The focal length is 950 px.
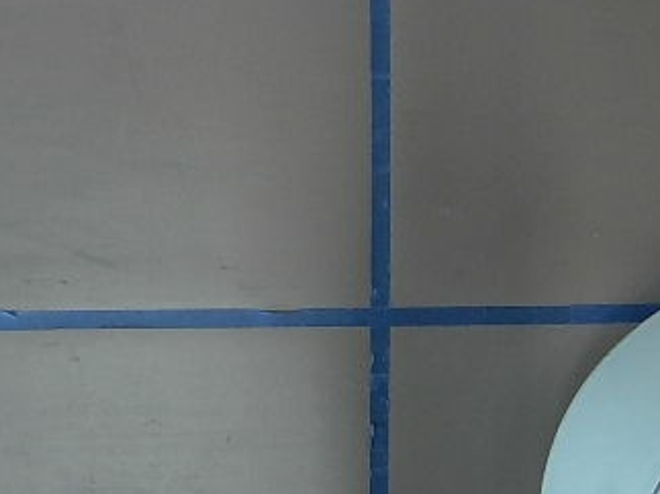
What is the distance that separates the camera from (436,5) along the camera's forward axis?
476 mm

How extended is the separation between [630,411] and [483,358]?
9.8cm

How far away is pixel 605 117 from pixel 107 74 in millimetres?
252

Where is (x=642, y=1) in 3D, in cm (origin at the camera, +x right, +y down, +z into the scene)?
(15.5, -12.2, 48.0)

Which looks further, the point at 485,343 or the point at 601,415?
the point at 485,343

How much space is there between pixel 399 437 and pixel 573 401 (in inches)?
3.57

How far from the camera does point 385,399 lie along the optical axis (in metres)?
0.493

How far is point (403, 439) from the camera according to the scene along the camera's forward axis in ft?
1.623

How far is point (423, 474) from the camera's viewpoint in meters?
0.497

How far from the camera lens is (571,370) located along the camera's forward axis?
19.49 inches

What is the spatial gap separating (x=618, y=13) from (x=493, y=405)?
0.208 metres

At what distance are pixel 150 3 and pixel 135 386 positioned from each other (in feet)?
0.642

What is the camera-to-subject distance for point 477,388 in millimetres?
494

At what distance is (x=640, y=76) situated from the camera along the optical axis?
1.586 feet

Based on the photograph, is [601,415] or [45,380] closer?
[601,415]

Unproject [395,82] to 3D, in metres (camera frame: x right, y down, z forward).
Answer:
(0.033, -0.083, 0.479)

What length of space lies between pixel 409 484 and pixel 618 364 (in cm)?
12.8

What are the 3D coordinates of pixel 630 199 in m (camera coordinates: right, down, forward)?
(0.152, -0.024, 0.488)

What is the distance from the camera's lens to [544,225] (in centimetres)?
48.8

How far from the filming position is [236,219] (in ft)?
1.580

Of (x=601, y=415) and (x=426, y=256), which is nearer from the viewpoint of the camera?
(x=601, y=415)
